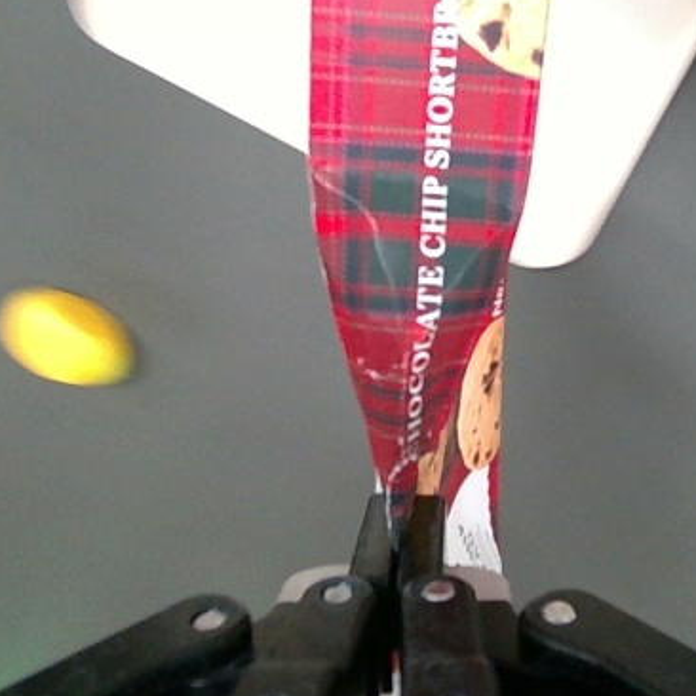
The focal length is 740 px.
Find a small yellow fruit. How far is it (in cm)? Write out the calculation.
Position in the image: (58, 333)
Edge pixels: (54, 378), (77, 296)
Span in pixels = sqrt((77 - 54)^2 + (378 - 296)^2) = 85 px
Real span: about 6.1 cm
Depth = focal length * real span / span in pixels = 740 * 6.1 / 85 = 53.1 cm
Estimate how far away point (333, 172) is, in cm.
11.9
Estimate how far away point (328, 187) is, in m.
0.120
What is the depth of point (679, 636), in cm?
53.6
